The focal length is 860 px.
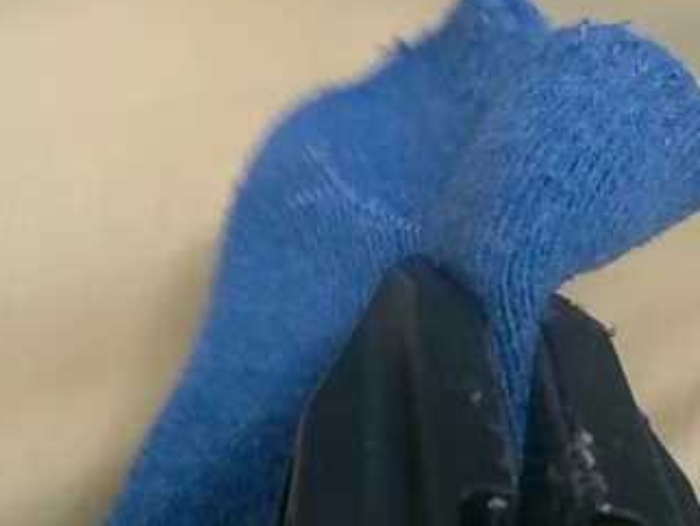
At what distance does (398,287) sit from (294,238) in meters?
0.04

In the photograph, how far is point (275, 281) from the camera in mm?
114

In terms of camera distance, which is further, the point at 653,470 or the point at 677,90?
the point at 677,90

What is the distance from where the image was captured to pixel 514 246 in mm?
78

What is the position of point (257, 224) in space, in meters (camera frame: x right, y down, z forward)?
(-0.013, -0.006, 0.125)

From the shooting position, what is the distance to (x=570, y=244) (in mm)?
80

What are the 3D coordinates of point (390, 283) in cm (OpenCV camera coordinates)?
(0.4, 0.2, 7.9)

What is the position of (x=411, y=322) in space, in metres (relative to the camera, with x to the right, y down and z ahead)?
(0.005, 0.005, 0.073)

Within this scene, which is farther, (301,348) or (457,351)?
(301,348)

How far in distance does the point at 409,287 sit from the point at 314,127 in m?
0.06

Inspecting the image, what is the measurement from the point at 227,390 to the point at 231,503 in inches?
0.62

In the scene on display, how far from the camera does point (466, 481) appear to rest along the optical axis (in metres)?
0.06

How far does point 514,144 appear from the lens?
8.4cm

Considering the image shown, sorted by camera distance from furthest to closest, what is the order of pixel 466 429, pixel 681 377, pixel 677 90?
pixel 681 377
pixel 677 90
pixel 466 429

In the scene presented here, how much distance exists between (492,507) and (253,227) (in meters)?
0.07

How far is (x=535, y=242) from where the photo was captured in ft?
0.26

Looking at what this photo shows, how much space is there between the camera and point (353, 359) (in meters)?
0.07

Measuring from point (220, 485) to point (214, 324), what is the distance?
3.1 centimetres

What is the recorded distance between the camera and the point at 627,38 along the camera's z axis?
9.5 centimetres

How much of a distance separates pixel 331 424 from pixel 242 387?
34 millimetres

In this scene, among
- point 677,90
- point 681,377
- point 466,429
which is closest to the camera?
point 466,429

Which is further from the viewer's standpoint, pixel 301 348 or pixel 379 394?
pixel 301 348

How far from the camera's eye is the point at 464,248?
80 millimetres
